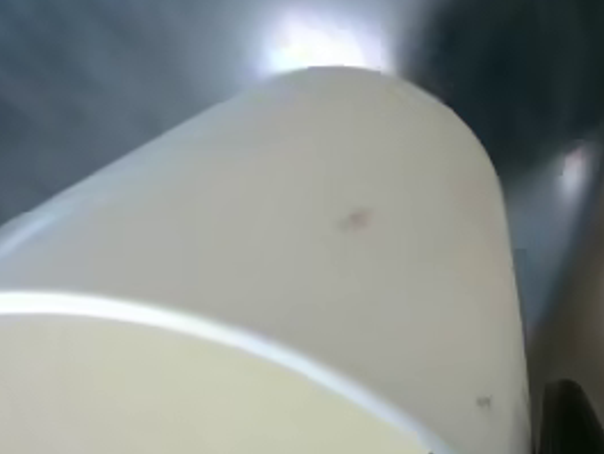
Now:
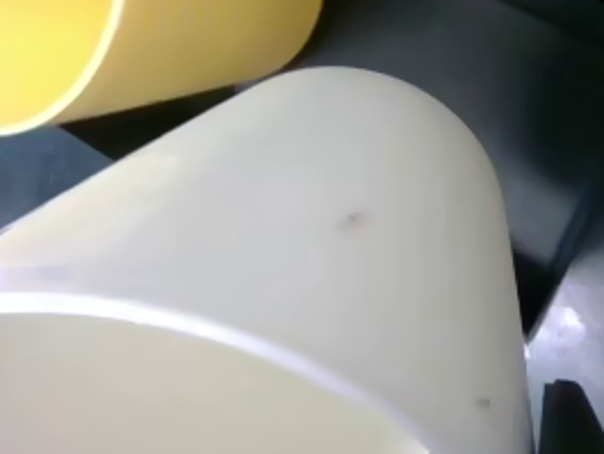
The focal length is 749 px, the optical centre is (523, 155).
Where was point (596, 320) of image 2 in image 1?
out of view
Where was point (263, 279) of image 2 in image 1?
on the gripper
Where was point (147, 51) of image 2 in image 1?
out of view
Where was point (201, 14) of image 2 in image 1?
out of view
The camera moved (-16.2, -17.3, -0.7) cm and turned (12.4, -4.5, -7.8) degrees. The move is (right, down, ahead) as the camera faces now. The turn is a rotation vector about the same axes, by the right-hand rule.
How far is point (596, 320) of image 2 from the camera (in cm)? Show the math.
Match in image 1: out of view, so can't triangulate
Depth: about 20.4 cm
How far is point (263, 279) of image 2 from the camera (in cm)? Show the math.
Match in image 1: it moves with the camera, so can't triangulate
Depth: about 6.5 cm
